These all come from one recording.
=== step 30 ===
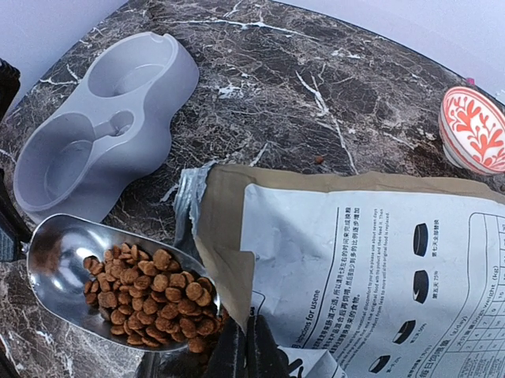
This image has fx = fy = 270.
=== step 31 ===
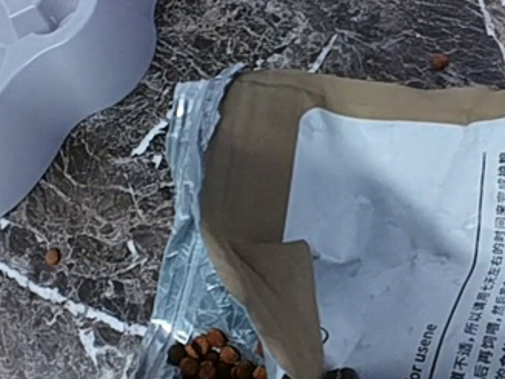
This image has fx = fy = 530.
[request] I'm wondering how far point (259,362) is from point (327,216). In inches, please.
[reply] 4.1
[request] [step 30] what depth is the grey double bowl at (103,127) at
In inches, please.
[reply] 10.3
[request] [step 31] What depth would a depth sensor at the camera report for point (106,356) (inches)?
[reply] 10.0
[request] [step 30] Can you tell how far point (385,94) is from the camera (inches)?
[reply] 12.1
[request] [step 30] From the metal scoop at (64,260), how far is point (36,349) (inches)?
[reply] 8.7
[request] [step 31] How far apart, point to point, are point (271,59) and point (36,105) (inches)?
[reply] 5.3
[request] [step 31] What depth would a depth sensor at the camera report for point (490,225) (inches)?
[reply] 5.1
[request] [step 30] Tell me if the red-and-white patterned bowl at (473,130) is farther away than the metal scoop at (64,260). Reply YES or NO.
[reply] YES
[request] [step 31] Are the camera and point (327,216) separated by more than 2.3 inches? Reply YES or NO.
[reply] YES
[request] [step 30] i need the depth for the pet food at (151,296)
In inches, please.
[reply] 4.4
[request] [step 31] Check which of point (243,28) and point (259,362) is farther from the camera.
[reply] point (243,28)
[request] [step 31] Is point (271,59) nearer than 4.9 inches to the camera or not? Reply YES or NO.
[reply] NO
